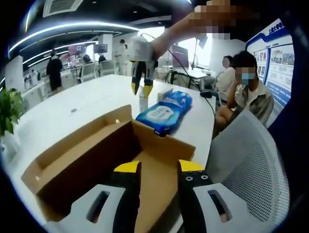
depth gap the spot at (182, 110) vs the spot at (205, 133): 7.2 cm.
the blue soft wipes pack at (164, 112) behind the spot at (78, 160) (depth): 23.6 cm.
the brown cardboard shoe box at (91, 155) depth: 16.1 cm.
